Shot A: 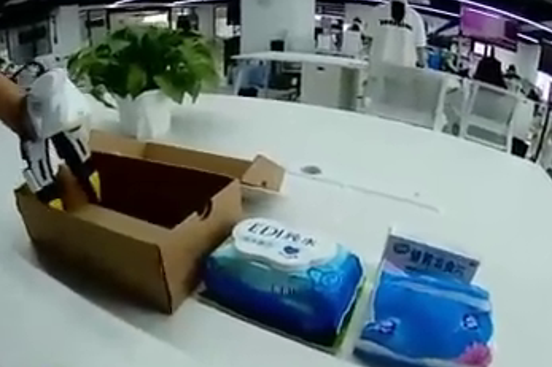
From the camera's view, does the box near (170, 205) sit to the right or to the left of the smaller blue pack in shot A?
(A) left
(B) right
(A)
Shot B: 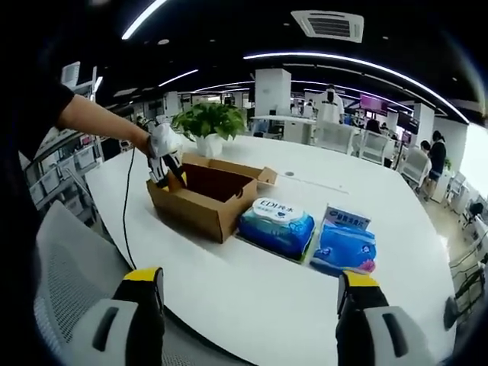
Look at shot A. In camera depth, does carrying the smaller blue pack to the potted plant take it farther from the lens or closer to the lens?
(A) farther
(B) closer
(A)
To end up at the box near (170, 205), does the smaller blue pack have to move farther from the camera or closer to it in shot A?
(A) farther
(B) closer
(A)
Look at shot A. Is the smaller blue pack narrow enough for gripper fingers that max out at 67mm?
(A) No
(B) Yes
(A)
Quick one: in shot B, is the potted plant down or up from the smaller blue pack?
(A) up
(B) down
(A)
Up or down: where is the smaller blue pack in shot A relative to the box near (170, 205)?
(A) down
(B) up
(A)
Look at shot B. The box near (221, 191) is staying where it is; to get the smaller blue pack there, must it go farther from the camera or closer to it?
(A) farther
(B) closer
(A)
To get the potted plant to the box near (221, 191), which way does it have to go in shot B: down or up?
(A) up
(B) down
(B)
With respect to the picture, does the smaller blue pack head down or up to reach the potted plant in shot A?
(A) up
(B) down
(A)
